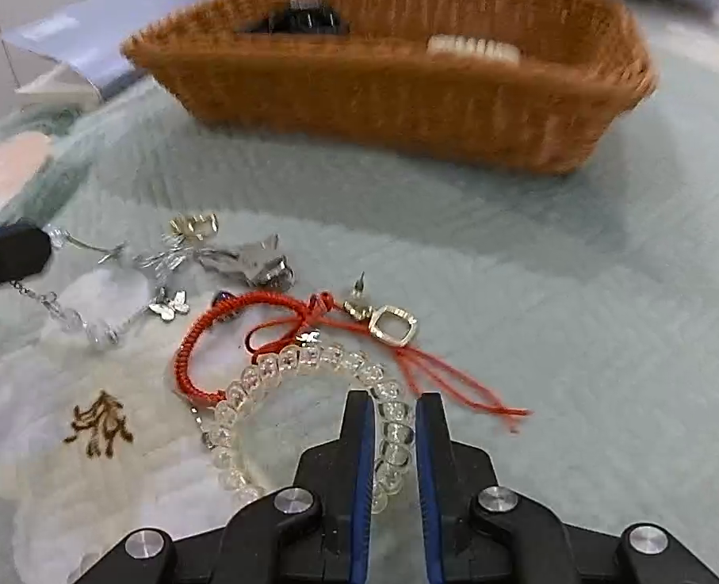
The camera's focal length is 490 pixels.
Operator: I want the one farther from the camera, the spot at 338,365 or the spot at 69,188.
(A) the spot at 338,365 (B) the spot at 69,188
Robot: (B)
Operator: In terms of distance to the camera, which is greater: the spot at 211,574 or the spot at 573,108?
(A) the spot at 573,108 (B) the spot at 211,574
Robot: (A)
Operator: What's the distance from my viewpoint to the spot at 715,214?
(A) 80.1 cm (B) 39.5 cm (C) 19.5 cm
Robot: (C)
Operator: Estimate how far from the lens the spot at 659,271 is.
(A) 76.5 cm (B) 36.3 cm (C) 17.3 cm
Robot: (C)
